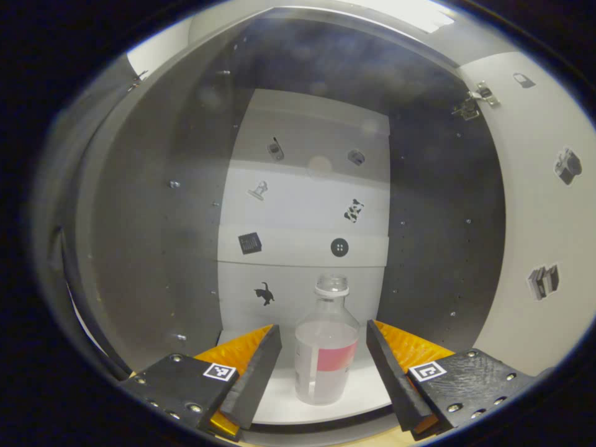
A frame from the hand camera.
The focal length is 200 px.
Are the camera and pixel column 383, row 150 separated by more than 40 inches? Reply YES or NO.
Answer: NO
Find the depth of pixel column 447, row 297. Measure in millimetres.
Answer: 228 millimetres from the camera.
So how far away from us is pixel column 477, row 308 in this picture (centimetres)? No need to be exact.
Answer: Pixel column 477, row 308 sits about 17 centimetres away.
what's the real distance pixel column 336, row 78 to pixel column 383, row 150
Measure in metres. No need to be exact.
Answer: It's about 0.23 metres.
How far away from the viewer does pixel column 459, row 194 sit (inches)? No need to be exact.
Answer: I'd say 9 inches.
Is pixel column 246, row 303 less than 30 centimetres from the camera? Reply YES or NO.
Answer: NO
